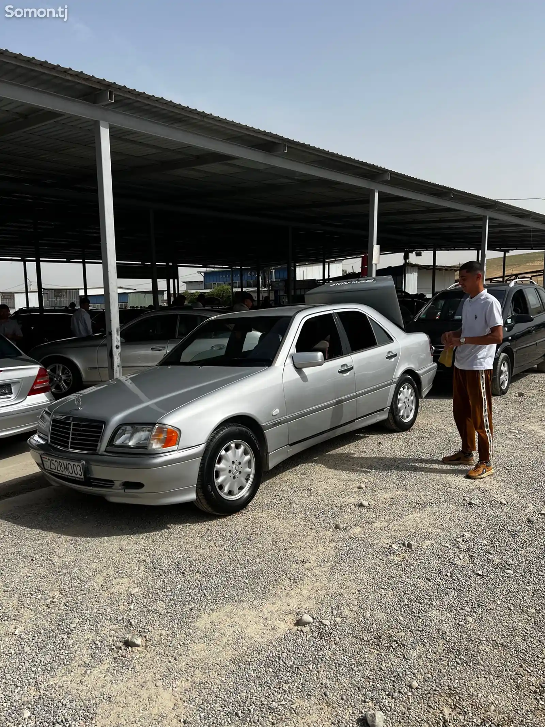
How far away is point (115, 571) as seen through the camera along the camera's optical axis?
3.65m

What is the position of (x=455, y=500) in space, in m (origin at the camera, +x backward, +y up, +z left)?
(-4.66, -1.11, -1.48)

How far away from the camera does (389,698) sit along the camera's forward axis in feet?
8.07

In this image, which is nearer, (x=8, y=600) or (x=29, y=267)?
(x=8, y=600)

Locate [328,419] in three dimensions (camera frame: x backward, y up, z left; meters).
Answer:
(-5.45, -0.52, -0.53)

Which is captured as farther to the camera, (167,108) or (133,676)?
(167,108)

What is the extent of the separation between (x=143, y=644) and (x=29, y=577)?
1134mm

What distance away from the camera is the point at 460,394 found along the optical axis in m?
5.41

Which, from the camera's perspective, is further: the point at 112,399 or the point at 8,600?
the point at 112,399

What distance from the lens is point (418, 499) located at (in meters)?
4.70

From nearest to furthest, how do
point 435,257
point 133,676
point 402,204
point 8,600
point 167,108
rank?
point 133,676, point 8,600, point 167,108, point 402,204, point 435,257

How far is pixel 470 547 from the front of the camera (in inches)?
151

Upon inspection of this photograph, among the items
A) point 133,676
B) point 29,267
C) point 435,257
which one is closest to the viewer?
point 133,676

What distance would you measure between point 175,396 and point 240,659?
2.19 m

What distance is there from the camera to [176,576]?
3566 millimetres

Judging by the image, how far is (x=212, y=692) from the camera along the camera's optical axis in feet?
8.32

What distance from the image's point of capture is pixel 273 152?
10.1 meters

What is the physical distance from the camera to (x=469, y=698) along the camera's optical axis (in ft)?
8.04

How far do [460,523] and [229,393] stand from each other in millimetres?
1964

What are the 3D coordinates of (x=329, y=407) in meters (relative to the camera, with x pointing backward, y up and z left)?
(-5.46, -0.42, -0.54)

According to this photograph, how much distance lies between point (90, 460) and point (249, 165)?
8.31m

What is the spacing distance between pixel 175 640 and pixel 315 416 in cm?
267

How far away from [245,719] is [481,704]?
989 mm
